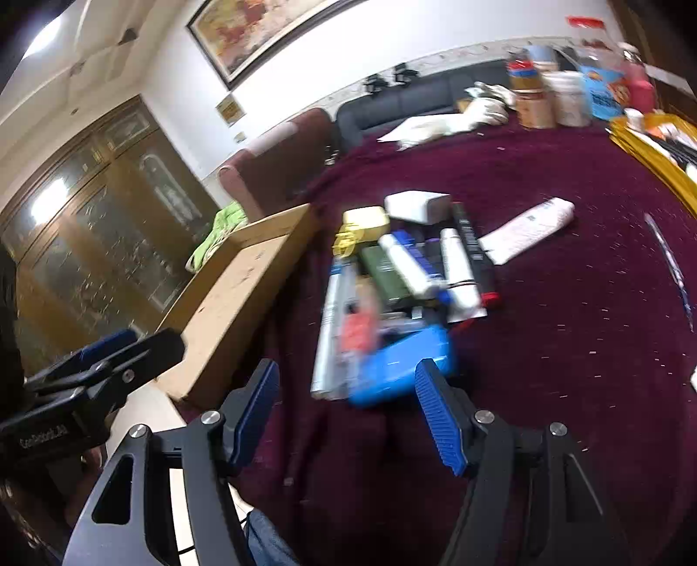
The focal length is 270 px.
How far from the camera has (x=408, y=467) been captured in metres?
0.13

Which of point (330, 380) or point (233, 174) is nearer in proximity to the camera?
point (330, 380)

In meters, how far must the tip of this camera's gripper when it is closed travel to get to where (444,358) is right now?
0.06

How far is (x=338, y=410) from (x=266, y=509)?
3.83 inches

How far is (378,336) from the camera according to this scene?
19.3 cm

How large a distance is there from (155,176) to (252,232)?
3.06 meters

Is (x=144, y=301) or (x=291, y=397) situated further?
(x=144, y=301)

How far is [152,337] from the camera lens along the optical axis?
0.10m

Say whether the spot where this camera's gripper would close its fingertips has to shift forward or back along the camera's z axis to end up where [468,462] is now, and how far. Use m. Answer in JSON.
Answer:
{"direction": "back", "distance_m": 0.072}

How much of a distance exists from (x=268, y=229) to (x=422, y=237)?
27.9cm

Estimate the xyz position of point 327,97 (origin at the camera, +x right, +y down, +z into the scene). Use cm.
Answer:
(-15.2, -146.4, 162.1)

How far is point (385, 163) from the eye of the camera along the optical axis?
0.46 m

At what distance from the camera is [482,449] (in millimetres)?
58

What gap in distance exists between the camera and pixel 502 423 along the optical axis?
2.59 inches

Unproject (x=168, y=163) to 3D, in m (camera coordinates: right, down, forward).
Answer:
(-2.166, -1.567, 2.422)

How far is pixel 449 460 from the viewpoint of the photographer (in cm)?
6.7

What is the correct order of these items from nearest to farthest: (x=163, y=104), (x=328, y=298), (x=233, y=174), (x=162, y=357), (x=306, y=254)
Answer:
(x=162, y=357)
(x=328, y=298)
(x=306, y=254)
(x=233, y=174)
(x=163, y=104)

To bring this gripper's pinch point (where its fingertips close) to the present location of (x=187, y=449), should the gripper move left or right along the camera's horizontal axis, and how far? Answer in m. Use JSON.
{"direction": "left", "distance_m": 0.046}

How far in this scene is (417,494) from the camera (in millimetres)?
119

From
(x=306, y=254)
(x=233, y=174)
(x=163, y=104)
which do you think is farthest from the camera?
(x=163, y=104)

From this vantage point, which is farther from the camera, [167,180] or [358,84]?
[167,180]

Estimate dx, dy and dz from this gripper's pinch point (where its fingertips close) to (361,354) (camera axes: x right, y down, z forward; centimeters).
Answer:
(0.9, 0.8, 5.9)

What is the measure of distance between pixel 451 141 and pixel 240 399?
1.677ft

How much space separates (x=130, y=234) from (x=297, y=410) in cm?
319.4

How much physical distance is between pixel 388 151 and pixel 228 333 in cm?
46.7

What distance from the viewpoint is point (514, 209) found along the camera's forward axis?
0.774 feet

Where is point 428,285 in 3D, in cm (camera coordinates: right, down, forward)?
(5.8, -0.5, 18.6)
